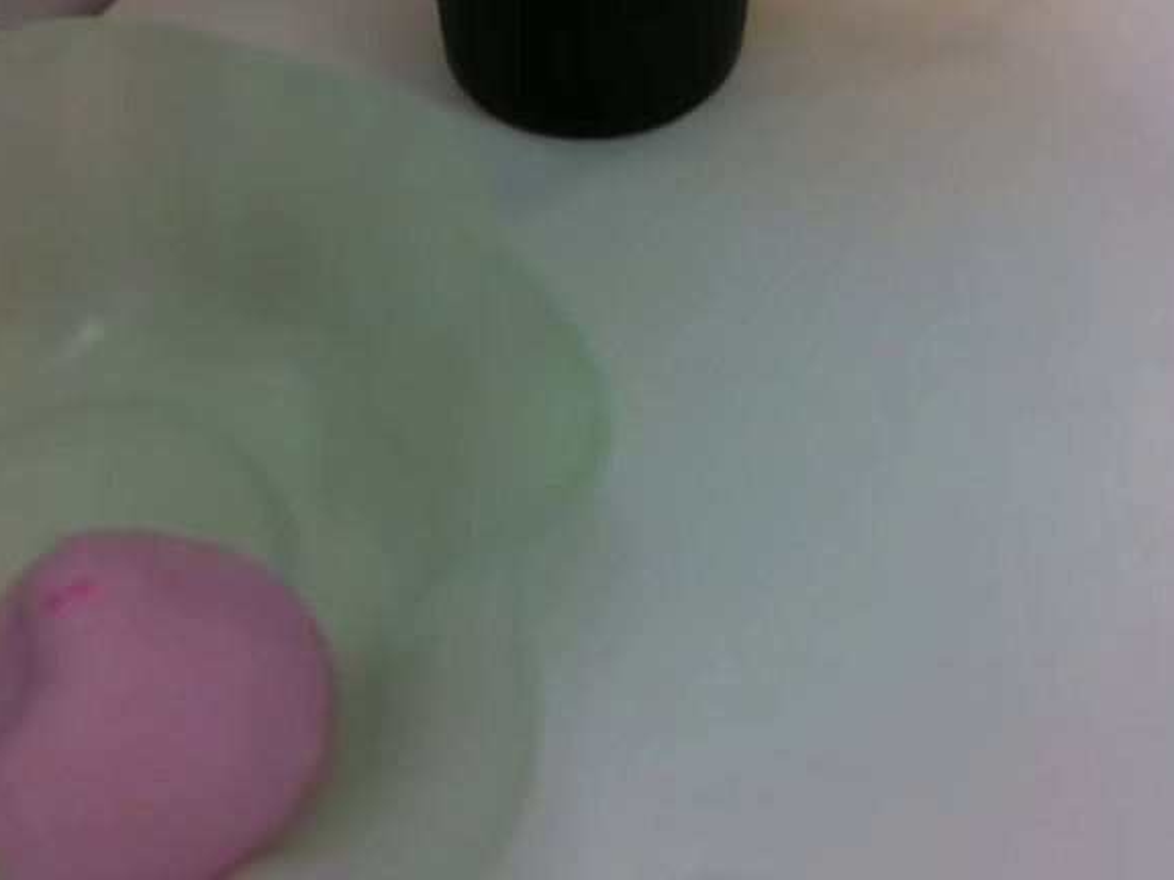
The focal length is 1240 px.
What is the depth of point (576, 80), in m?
0.300
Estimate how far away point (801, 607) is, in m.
0.248
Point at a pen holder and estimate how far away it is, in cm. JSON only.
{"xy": [587, 5], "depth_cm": 28.1}
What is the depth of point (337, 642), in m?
0.248
